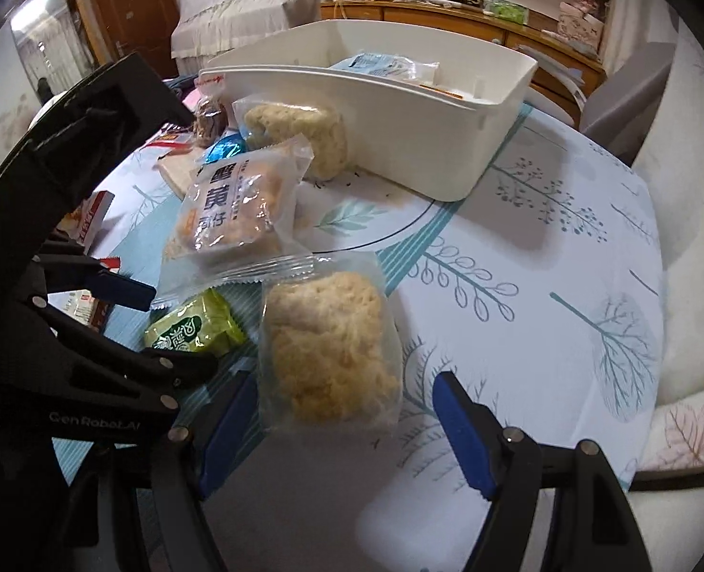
Let me know the depth of the white rectangular plastic bin at (415,127).
Answer: 6.1 inches
What is the depth value of pixel (314,402)?
Answer: 4.5 inches
The light-blue packet at (377,65) is it farther from camera than the tree-printed tablecloth at (558,274)? Answer yes or no.
Answer: yes
